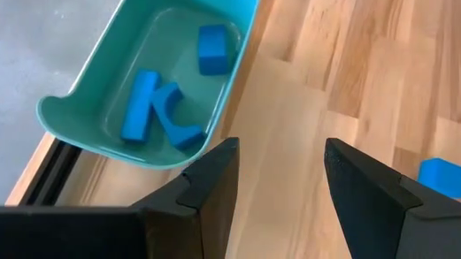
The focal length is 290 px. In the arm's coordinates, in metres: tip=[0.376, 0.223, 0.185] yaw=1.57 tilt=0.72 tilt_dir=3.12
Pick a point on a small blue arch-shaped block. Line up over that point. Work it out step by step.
Small blue arch-shaped block: pixel (183, 135)
Where the gripper would land: (267, 191)
Error right in the image ~ -0.081 m
Error up in the image ~ 0.048 m
Image right, in the arm's axes = (cos(yaw), sin(yaw)) = (cos(1.57), sin(1.57)) = (0.001, 1.000)
Image up, in the arm's axes = (-sin(yaw), cos(yaw)) = (-1.000, 0.001)
Move = error right * image right + error up * image up = -0.081 * (0.001, 1.000) + 0.048 * (-1.000, 0.001) = (-0.048, -0.081) m
New position = tip + move = (0.376, 0.223) + (-0.048, -0.081) = (0.328, 0.142) m
Distance to move = sqrt((-0.048)**2 + (-0.081)**2) = 0.094 m
Lined up already (within 0.02 m)? 0.094 >= 0.02, so no
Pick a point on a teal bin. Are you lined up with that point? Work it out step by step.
Teal bin: pixel (172, 3)
Where the gripper would land: (267, 191)
Error right in the image ~ -0.114 m
Error up in the image ~ 0.213 m
Image right, in the arm's axes = (cos(yaw), sin(yaw)) = (cos(1.57), sin(1.57)) = (0.001, 1.000)
Image up, in the arm's axes = (-sin(yaw), cos(yaw)) = (-1.000, 0.001)
Move = error right * image right + error up * image up = -0.114 * (0.001, 1.000) + 0.213 * (-1.000, 0.001) = (-0.213, -0.114) m
New position = tip + move = (0.376, 0.223) + (-0.213, -0.114) = (0.163, 0.109) m
Distance to move = sqrt((-0.213)**2 + (-0.114)**2) = 0.242 m
Lined up (within 0.02 m)? 0.242 >= 0.02, so no
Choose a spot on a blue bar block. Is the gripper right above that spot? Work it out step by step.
Blue bar block: pixel (212, 34)
Where the gripper would land: (267, 191)
Error right in the image ~ -0.062 m
Error up in the image ~ 0.169 m
Image right, in the arm's axes = (cos(yaw), sin(yaw)) = (cos(1.57), sin(1.57)) = (0.001, 1.000)
Image up, in the arm's axes = (-sin(yaw), cos(yaw)) = (-1.000, 0.001)
Move = error right * image right + error up * image up = -0.062 * (0.001, 1.000) + 0.169 * (-1.000, 0.001) = (-0.169, -0.062) m
New position = tip + move = (0.376, 0.223) + (-0.169, -0.062) = (0.207, 0.161) m
Distance to move = sqrt((-0.169)**2 + (-0.062)**2) = 0.180 m
Lined up (within 0.02 m)? 0.180 >= 0.02, so no
